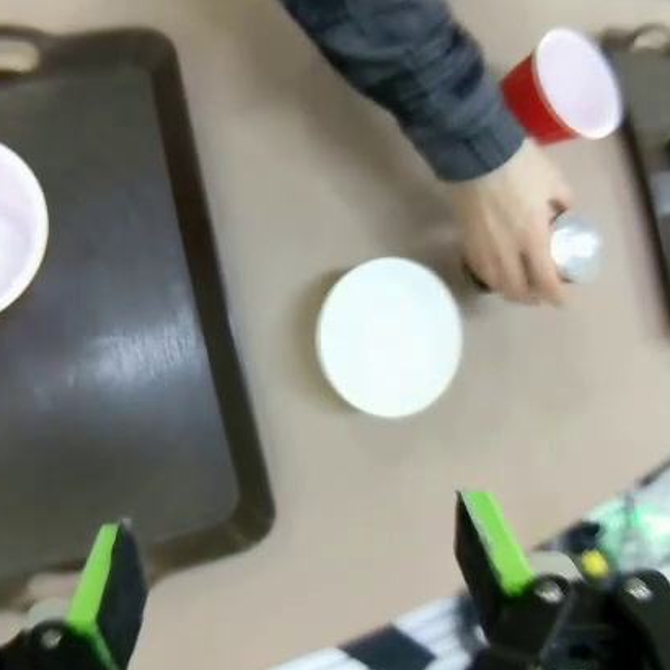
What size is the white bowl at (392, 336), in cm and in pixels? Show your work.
Real span ≈ 11.5 cm
Opposite edges: (388, 256), (388, 418)
Span in pixels = 418 - 256 = 162 px
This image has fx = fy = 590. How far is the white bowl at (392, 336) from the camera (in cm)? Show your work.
Distance = focal length · real span / span in pixels = 590 · 11.5 / 162 = 41.9 cm
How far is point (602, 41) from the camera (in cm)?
58.9
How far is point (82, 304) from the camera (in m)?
0.394
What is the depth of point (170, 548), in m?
0.390
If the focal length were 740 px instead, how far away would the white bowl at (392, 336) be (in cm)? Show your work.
Distance = focal length · real span / span in pixels = 740 · 11.5 / 162 = 52.5 cm
